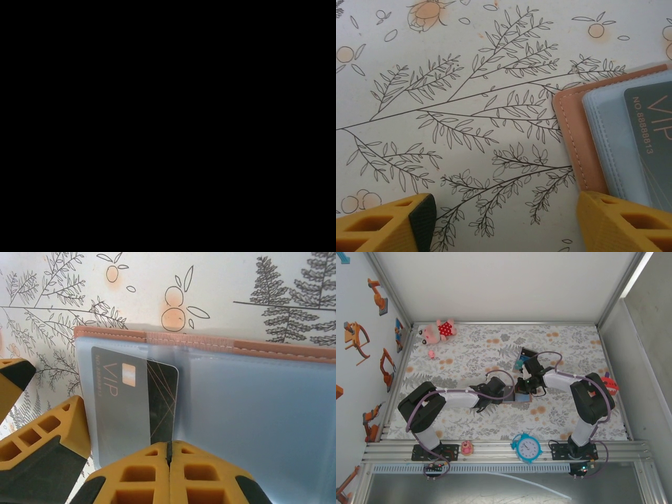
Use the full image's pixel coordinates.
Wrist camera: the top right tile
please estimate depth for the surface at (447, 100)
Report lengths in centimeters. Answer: 10.4 centimeters or so.
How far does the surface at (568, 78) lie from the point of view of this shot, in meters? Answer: It's 0.105 meters away.
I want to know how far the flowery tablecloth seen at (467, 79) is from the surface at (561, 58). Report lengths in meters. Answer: The distance is about 0.049 meters.
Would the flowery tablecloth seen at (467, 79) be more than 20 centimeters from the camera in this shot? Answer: No
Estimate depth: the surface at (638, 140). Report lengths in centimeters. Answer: Approximately 8.8 centimeters.
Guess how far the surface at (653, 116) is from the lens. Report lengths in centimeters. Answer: The camera is 9.0 centimeters from the surface at (653, 116).
